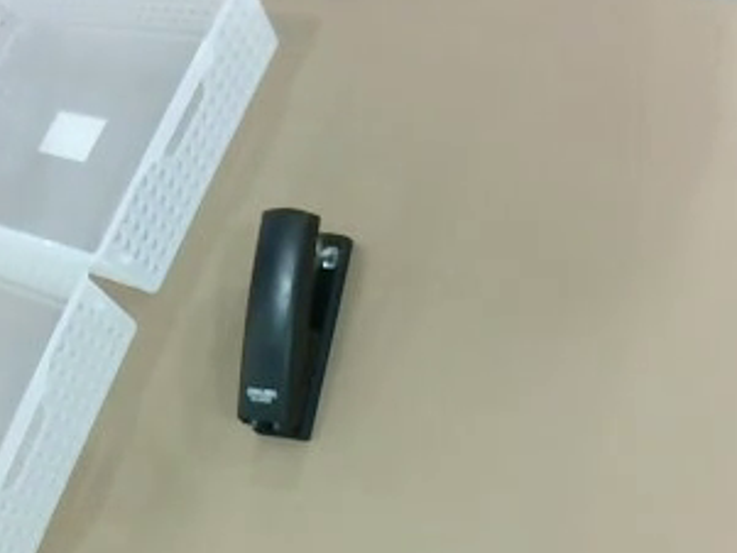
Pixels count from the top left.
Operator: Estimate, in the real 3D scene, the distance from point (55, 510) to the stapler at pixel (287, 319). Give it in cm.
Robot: ~19.5 cm
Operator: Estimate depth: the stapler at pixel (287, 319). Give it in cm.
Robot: ~44.7 cm
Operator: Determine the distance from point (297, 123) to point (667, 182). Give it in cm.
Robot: ~22.8 cm
